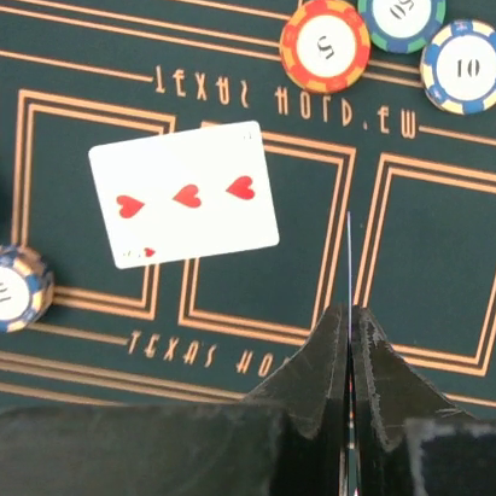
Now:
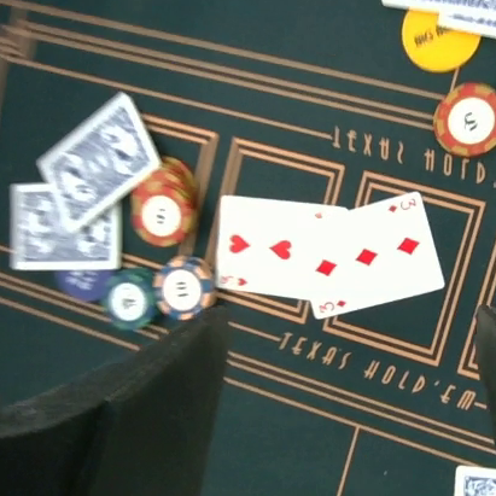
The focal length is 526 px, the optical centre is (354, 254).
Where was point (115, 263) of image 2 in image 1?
out of view
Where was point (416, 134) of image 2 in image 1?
[262, 68]
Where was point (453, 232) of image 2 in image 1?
[320, 188]
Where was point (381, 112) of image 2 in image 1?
[213, 42]
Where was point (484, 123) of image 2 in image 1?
[343, 49]
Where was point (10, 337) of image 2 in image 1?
out of view
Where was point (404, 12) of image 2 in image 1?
out of view
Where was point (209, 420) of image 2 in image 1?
on the gripper
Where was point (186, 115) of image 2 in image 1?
out of view
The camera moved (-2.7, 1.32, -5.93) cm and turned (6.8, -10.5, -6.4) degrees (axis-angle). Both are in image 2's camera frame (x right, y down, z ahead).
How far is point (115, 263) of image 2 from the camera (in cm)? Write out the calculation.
In image 1: out of view, so can't triangulate
Depth by eye ≈ 37.0 cm
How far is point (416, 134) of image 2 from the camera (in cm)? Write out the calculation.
In image 1: (262, 68)
Lens distortion: small
Corrected for the turn = (262, 68) rotated by (-6.8, 10.5, 6.4) degrees = (378, 134)
Disparity in x = 378 - 416 = -38 px
Pixels from centre = 378 - 354 = 24 px
Depth = (focal length × move right - pixels from centre × move ahead) / disparity = (526 × (-2.7) - 24 × (-5.93)) / (-38) = (-1420.2 - (-142.32)) / (-38) = -1277.88 / (-38) = 33.6 cm
